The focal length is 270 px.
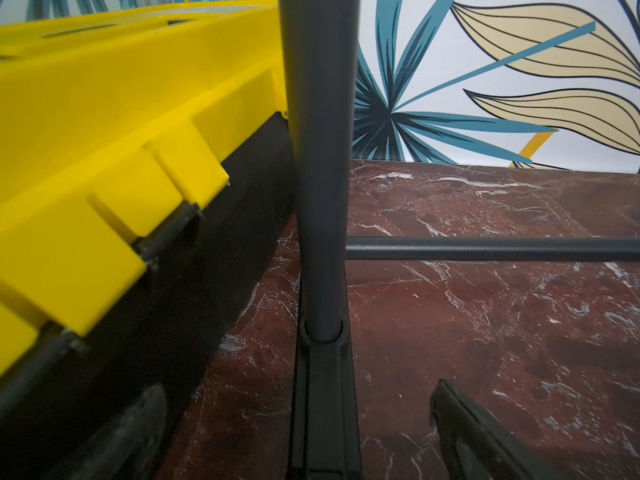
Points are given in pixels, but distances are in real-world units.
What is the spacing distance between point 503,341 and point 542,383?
29 mm

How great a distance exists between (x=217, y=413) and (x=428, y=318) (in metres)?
0.17

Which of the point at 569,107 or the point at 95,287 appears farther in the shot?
the point at 569,107

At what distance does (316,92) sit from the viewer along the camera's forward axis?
0.07 metres

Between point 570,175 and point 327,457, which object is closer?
point 327,457

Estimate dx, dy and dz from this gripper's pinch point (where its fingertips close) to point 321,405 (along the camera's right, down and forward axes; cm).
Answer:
(0.8, 3.0, 4.4)

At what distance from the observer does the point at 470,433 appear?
0.256ft

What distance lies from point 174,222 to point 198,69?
6.3 cm

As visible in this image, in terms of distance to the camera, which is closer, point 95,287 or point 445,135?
point 95,287

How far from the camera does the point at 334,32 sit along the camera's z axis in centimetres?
6.6

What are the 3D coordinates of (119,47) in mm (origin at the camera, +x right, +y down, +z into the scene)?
(-61, -55, 77)

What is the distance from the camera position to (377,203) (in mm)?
333

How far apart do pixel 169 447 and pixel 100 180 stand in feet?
0.52

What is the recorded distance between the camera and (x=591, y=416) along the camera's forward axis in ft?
0.58

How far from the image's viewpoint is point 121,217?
0.08 m

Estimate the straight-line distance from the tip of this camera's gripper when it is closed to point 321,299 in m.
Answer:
0.05

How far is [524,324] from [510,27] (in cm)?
32.1

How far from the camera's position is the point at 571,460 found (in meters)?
0.16

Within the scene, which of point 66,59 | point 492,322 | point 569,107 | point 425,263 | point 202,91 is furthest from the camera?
point 569,107

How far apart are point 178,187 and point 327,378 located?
0.12 metres

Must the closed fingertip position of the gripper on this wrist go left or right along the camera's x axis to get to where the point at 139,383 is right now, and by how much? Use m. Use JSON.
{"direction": "left", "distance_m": 0.062}

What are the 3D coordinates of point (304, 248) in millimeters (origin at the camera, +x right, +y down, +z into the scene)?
(-7, 4, 118)

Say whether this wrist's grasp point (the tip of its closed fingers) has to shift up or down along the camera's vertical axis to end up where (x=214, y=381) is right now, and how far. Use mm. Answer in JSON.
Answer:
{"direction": "down", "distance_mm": 41}

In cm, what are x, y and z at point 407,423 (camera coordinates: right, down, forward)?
(5.3, 10.6, 17.0)

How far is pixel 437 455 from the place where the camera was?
16.0 centimetres

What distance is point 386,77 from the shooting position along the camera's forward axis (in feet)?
1.23

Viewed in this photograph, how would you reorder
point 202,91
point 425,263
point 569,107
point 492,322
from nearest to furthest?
point 202,91
point 492,322
point 425,263
point 569,107
